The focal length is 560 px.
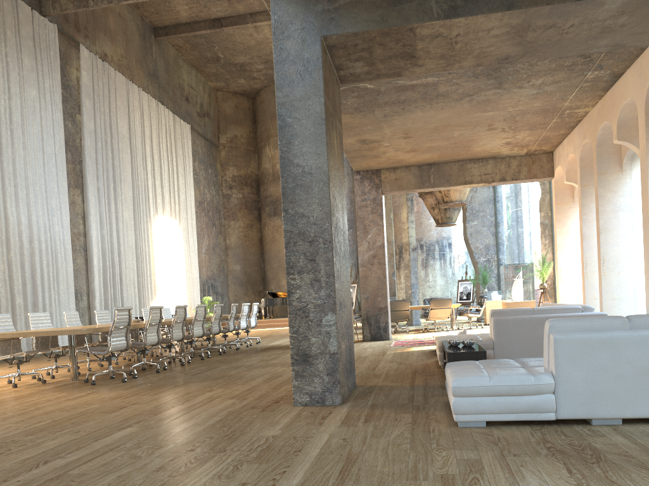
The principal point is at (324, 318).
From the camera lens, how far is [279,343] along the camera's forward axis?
1365 centimetres

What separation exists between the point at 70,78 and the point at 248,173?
12.9 m

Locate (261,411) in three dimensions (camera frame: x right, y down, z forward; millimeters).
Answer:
(-555, 819, 4905)

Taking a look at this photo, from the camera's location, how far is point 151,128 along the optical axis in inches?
781

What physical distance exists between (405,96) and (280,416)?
18.2ft

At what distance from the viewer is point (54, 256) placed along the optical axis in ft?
46.4

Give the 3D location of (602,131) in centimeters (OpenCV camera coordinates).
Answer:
(442, -297, 885)

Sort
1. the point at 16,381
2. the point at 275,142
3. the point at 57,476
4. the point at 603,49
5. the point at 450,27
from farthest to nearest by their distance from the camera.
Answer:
the point at 275,142, the point at 16,381, the point at 603,49, the point at 450,27, the point at 57,476

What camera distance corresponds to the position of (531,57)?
220 inches

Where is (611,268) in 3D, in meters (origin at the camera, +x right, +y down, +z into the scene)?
(4.66, -0.81, 9.05)

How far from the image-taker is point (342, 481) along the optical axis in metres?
2.85

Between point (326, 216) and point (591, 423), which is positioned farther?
point (326, 216)

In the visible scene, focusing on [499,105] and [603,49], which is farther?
[499,105]

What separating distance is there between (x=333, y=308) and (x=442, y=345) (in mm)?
2272

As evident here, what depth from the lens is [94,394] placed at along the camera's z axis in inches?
257

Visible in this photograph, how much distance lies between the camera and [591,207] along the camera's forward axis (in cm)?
997

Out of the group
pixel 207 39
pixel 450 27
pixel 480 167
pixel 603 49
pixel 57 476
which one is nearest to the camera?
pixel 57 476

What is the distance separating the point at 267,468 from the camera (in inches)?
124

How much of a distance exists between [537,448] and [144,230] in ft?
58.3

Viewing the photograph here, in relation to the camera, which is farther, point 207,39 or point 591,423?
point 207,39

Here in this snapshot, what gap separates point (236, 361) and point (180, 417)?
4789mm

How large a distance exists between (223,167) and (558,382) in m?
25.7

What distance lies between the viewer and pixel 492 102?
28.0ft
